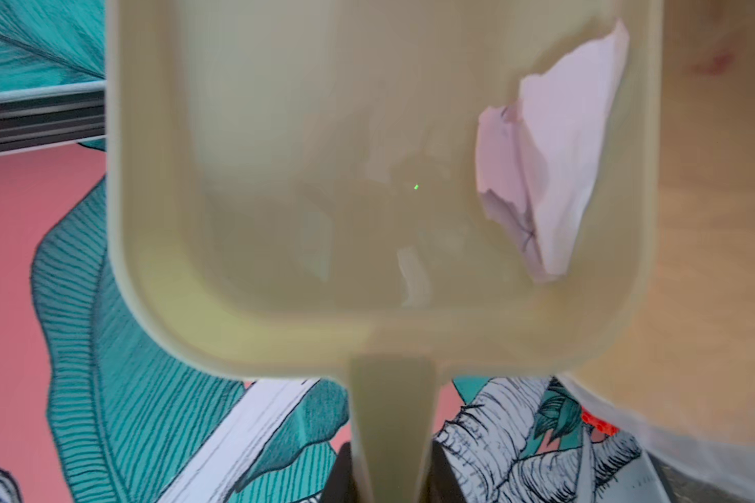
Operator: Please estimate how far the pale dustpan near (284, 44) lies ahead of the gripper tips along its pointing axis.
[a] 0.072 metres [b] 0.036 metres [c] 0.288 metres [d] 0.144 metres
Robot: b
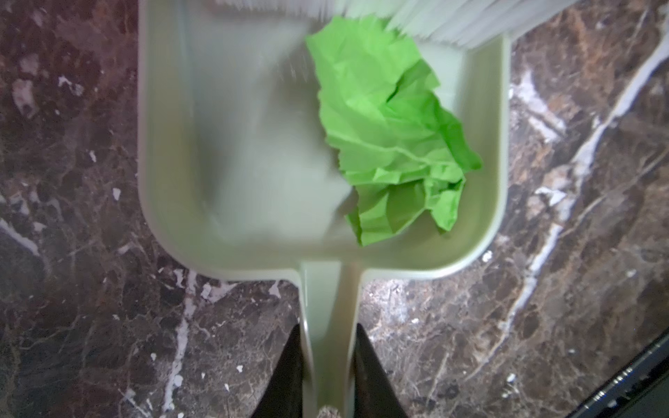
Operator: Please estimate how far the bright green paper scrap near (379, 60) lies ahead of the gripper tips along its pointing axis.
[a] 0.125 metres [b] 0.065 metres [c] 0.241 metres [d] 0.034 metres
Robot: d
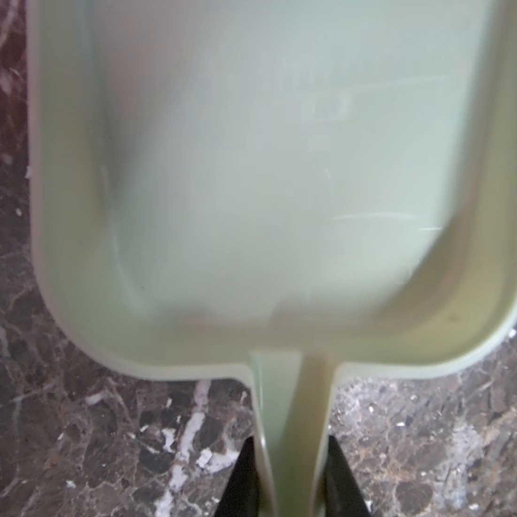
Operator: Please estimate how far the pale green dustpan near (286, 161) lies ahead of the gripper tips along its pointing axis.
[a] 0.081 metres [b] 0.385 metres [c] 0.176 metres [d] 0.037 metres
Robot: d
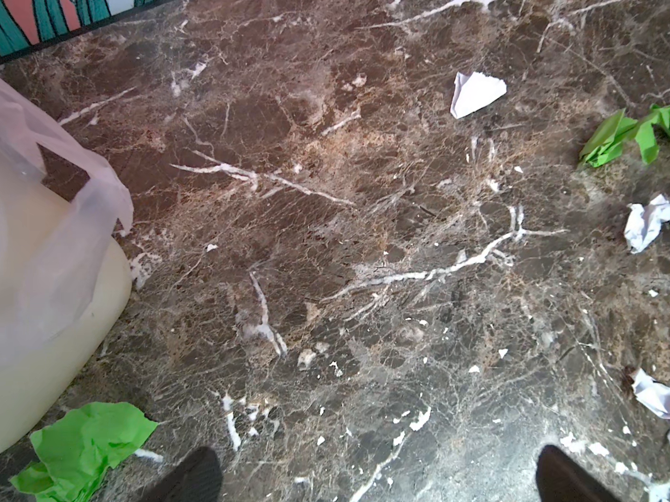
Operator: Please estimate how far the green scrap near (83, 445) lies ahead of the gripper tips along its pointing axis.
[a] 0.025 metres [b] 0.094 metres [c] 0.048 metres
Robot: b
